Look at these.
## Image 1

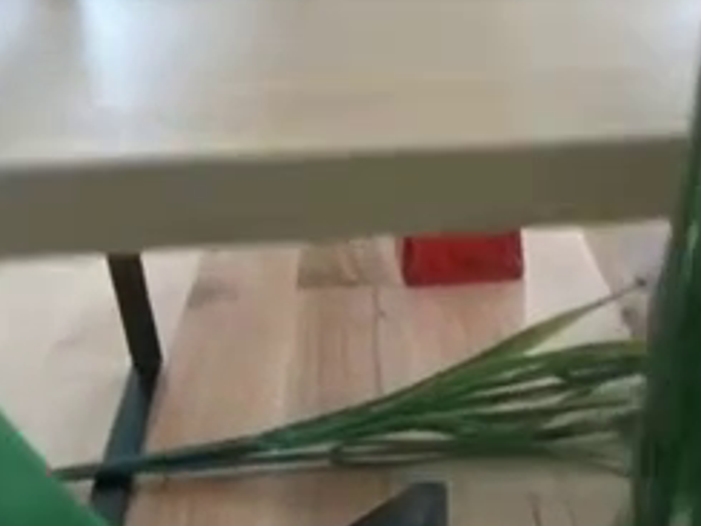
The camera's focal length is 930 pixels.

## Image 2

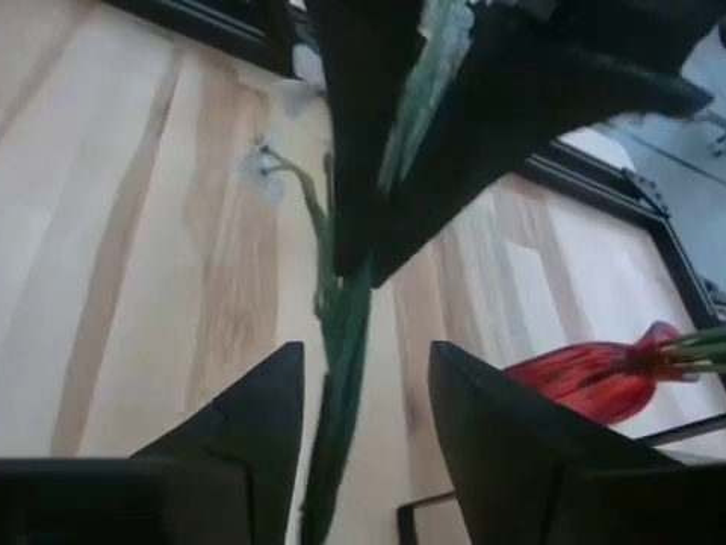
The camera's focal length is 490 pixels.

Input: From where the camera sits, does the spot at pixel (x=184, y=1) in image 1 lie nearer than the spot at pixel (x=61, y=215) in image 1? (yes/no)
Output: no
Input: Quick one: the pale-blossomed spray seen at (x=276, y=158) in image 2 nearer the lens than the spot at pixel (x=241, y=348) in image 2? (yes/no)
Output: no
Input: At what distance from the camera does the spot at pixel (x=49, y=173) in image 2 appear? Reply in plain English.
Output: In camera coordinates, the spot at pixel (x=49, y=173) in image 2 has a depth of 263 millimeters.
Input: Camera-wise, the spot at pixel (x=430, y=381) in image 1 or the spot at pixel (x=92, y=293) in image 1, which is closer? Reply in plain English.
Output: Weighing the spot at pixel (x=430, y=381) in image 1 against the spot at pixel (x=92, y=293) in image 1 for camera distance, the nearer is the spot at pixel (x=430, y=381) in image 1.
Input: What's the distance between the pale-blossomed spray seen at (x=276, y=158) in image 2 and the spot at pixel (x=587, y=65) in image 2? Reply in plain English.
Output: The estimated distance from the spot at pixel (x=587, y=65) in image 2 to the pale-blossomed spray seen at (x=276, y=158) in image 2 is 309 millimeters.
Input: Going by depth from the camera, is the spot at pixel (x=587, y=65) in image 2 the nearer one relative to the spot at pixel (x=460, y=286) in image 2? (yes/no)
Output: yes
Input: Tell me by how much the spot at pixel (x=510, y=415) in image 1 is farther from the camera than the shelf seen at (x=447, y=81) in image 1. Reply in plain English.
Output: The depth gap between the shelf seen at (x=447, y=81) in image 1 and the farther spot at pixel (x=510, y=415) in image 1 is 157 millimeters.
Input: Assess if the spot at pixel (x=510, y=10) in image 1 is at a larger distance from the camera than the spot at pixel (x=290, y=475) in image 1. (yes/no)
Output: no
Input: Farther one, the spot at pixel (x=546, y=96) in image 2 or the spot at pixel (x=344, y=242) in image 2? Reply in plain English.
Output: Depth comparison of the spot at pixel (x=546, y=96) in image 2 and the spot at pixel (x=344, y=242) in image 2: the farther is the spot at pixel (x=344, y=242) in image 2.
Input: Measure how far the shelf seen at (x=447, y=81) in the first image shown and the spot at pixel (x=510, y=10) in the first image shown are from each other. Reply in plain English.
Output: The shelf seen at (x=447, y=81) in the first image shown and the spot at pixel (x=510, y=10) in the first image shown sit about 50 millimeters from each other.
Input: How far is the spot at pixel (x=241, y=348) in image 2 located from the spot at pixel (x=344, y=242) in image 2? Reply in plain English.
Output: The real-world distance between the spot at pixel (x=241, y=348) in image 2 and the spot at pixel (x=344, y=242) in image 2 is approximately 172 millimeters.
